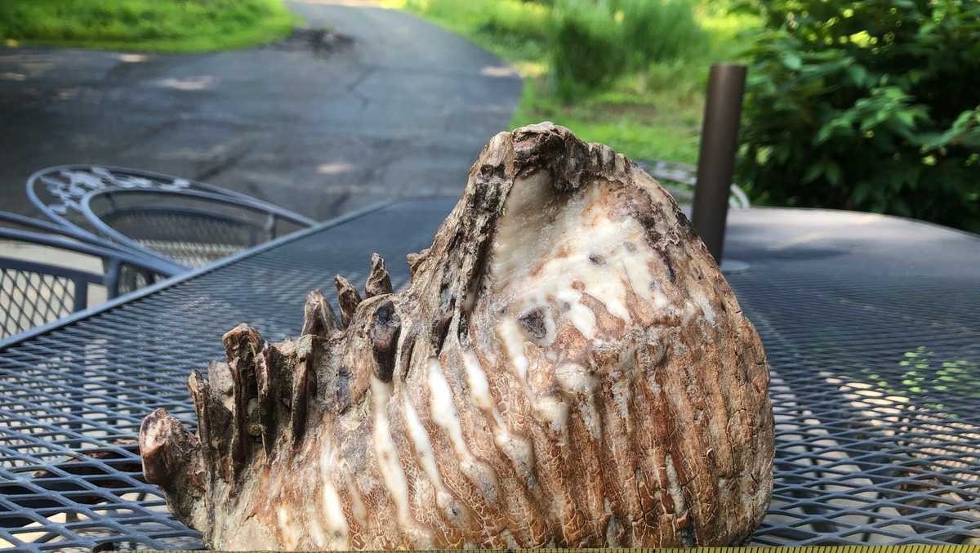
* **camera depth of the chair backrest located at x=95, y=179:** 1440 millimeters
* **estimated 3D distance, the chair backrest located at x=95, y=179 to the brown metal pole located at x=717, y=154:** 905 millimeters
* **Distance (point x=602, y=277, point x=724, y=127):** 573 millimeters
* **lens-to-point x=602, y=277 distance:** 660 millimeters
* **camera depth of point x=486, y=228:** 672 millimeters
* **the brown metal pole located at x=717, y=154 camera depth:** 1166 millimeters
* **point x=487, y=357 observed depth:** 653 millimeters
